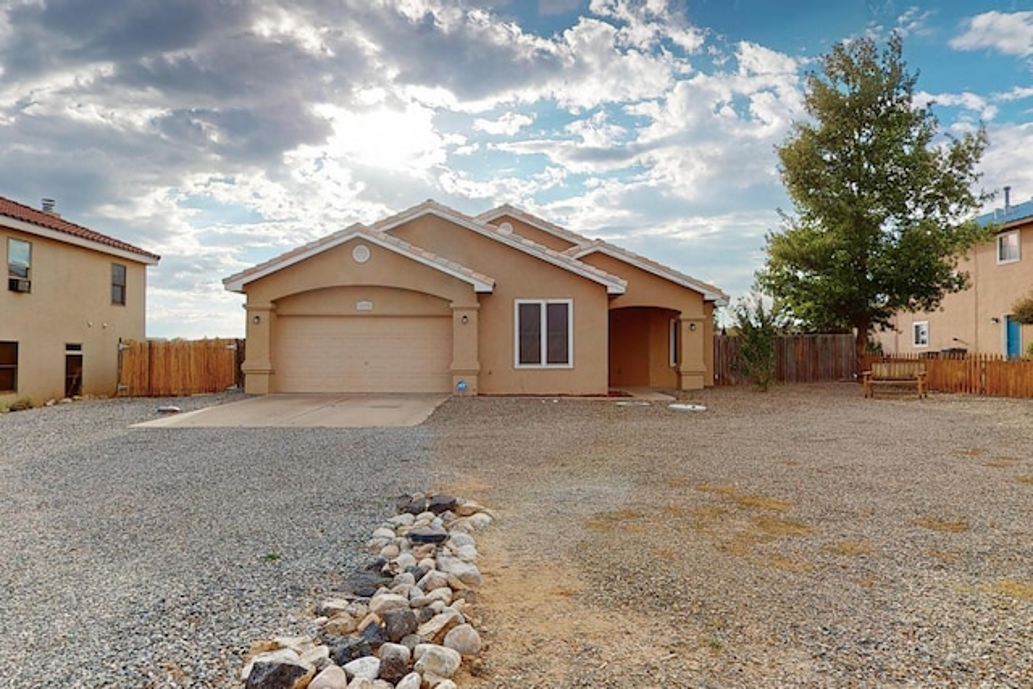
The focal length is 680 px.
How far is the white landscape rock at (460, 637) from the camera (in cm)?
338.9
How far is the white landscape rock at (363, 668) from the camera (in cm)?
309.0
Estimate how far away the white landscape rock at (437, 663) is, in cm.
315.0
